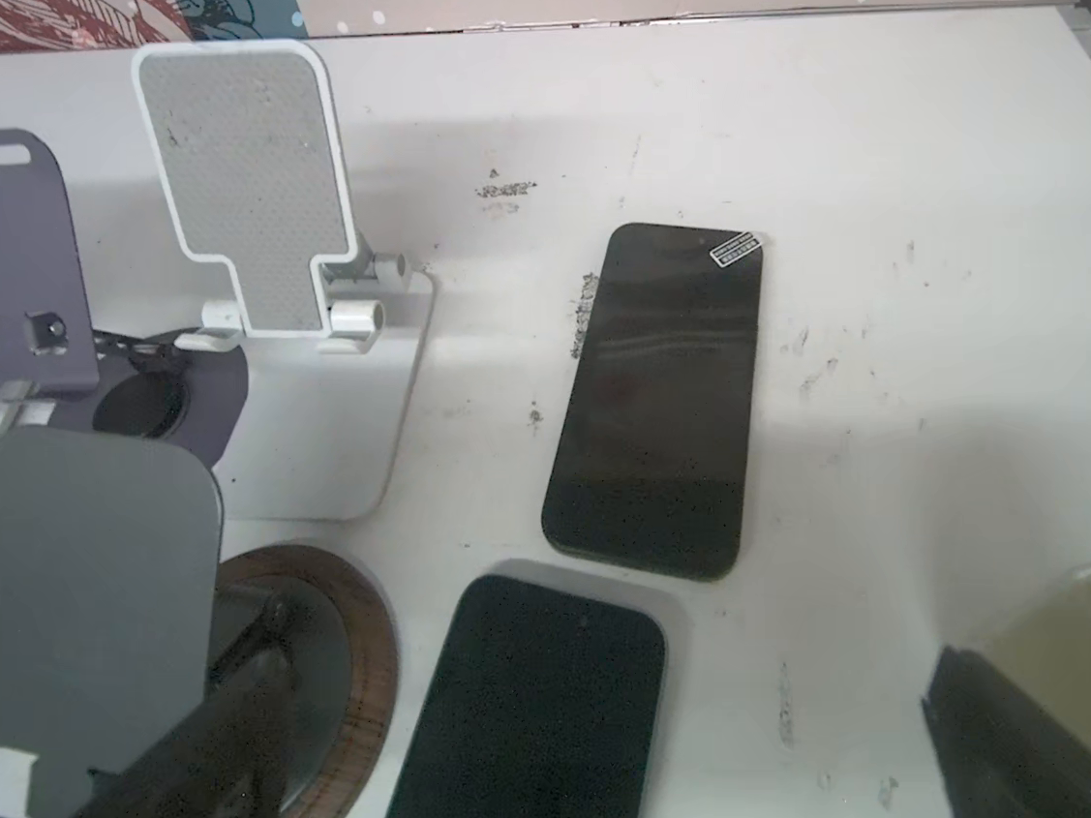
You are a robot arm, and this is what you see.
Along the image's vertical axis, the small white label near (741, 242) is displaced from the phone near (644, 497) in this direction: up.
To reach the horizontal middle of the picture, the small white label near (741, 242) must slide left.
